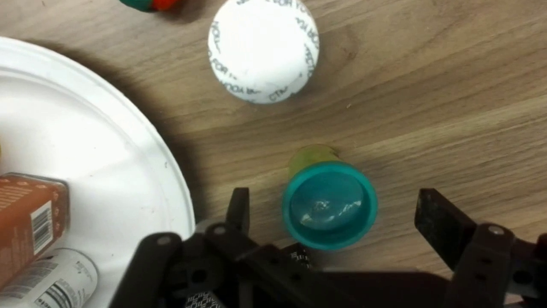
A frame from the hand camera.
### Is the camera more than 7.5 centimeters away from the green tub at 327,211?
yep

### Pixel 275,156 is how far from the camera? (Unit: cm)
21.3 centimeters

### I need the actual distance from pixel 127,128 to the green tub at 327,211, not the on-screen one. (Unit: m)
0.125 meters

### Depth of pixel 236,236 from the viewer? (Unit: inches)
4.4 inches

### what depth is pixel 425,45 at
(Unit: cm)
19.0 centimeters

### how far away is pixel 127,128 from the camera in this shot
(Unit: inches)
7.2 inches

